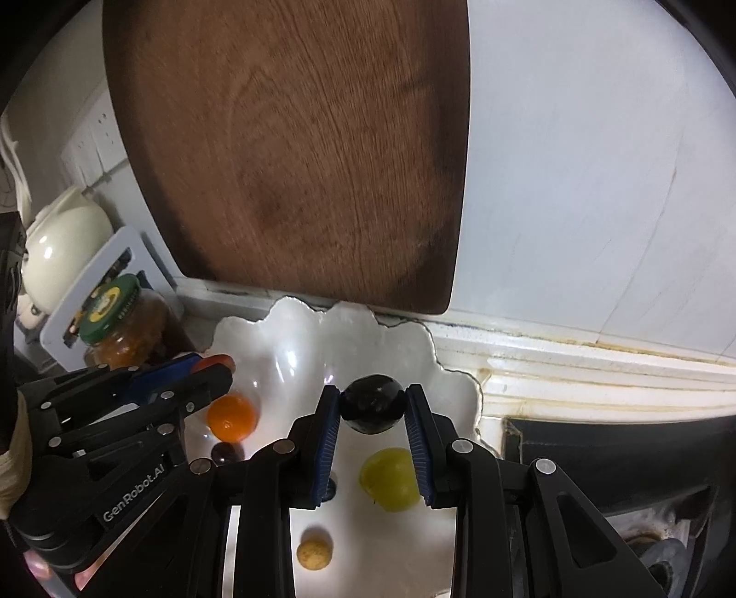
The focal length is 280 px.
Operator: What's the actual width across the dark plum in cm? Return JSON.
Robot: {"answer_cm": 2.8}
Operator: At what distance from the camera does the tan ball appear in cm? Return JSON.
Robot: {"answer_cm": 14.4}
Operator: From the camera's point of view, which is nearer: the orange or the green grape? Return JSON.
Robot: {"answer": "green grape"}
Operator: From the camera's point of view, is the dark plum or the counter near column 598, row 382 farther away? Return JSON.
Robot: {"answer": "counter"}
